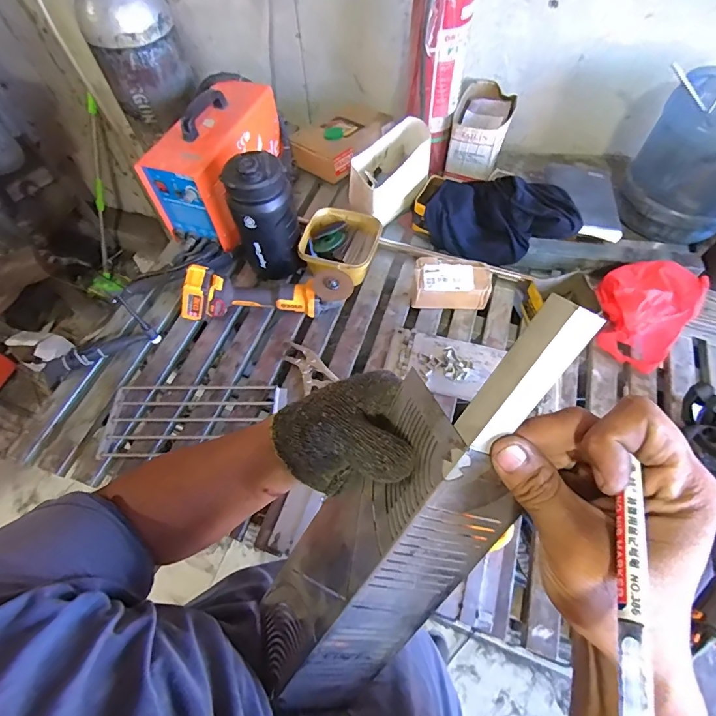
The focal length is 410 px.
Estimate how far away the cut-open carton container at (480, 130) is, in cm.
115.3
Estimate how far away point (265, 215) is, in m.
0.86
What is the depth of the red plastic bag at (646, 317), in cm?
87.3
